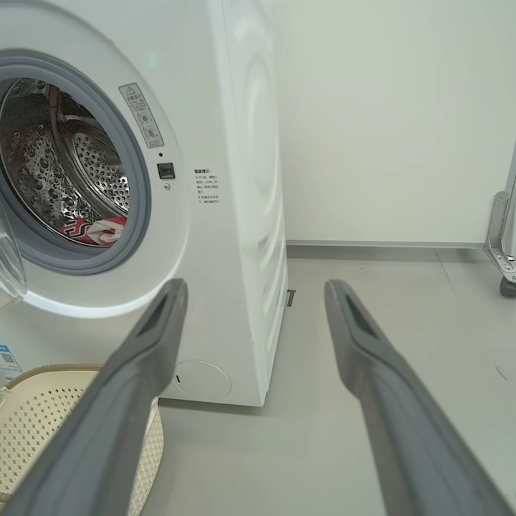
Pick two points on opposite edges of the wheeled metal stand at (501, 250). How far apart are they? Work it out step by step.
Actual size: about 25.2 cm
Endpoints: (493, 203), (509, 297)
Size in the image = sqrt((509 - 493)^2 + (297 - 203)^2) = 95 px
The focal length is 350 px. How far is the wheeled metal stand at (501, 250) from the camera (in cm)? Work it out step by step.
Distance from the camera = focal length * actual size / size in the image = 350 * 25.2 / 95 = 92.8 cm
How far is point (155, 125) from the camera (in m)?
0.43
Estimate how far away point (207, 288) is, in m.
0.52
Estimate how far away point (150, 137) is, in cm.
44.5
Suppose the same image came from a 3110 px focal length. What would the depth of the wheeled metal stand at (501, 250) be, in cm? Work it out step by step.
Distance from the camera = focal length * actual size / size in the image = 3110 * 25.2 / 95 = 825.0 cm
